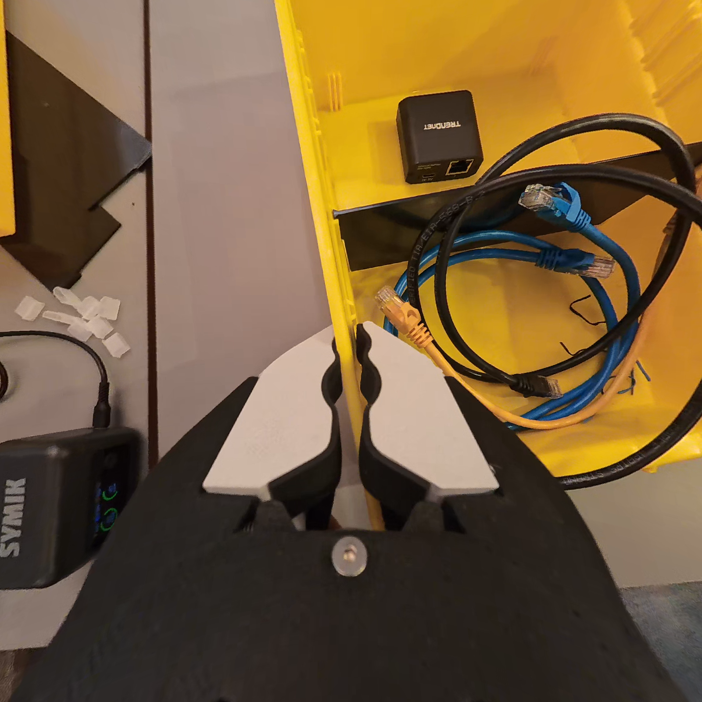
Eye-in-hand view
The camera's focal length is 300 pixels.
Prompt: Which is closest to the camera between the yellow bin at column 323, row 189 and the small black switch at column 437, row 137? Reply in plain English.
Response: The yellow bin, I think.

Prompt: Which is closest to the camera between the spot at column 229, row 142 and the spot at column 624, row 116? Reply in plain English.
Response: The spot at column 624, row 116, I think.

Prompt: Which is closest to the camera between the spot at column 415, row 400 and the spot at column 291, row 248? Reply in plain English.
Response: The spot at column 415, row 400, I think.

Prompt: How far does the camera sit from the spot at column 620, row 499? Reply in plain English.
Response: About 196 mm.

Prompt: How far does the camera sit from the spot at column 125, row 322? Reply in plain English.
Response: Estimated at 225 mm.

Prompt: For this image, determine the depth of the spot at column 220, row 371. Reply in plain English.
Response: 210 mm from the camera.

